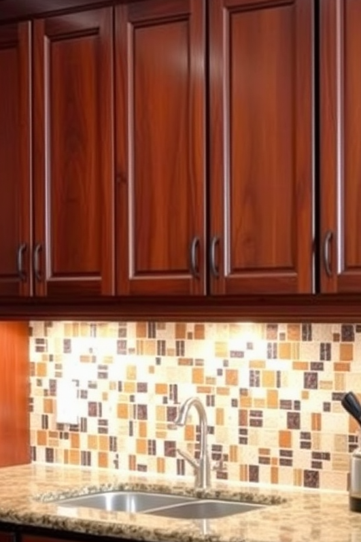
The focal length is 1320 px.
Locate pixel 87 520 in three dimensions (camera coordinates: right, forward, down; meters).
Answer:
(-0.23, 3.22, 0.61)

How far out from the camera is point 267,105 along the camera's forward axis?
3420 millimetres

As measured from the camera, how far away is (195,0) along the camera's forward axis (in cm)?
357

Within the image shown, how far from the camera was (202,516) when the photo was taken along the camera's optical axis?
370cm

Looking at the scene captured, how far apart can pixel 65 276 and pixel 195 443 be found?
63 centimetres

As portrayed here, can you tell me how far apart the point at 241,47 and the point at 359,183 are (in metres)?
0.52

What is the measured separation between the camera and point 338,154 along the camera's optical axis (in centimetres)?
329

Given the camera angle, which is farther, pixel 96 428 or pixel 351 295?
pixel 96 428

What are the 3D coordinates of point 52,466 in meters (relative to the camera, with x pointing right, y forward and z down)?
(-0.41, 4.23, 0.63)

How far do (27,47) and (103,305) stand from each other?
81cm

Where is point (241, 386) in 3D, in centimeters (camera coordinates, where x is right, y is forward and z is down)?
(18, 382, 34)

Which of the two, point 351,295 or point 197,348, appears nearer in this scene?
point 351,295

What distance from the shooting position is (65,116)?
3873mm

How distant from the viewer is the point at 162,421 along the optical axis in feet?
13.1

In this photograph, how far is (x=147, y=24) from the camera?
368 cm

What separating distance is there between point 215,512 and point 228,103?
1.14 m

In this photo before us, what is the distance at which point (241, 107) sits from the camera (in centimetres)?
348

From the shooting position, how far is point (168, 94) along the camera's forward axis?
3.63 meters

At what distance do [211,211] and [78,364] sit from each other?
0.91m

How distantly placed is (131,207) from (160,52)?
434 millimetres
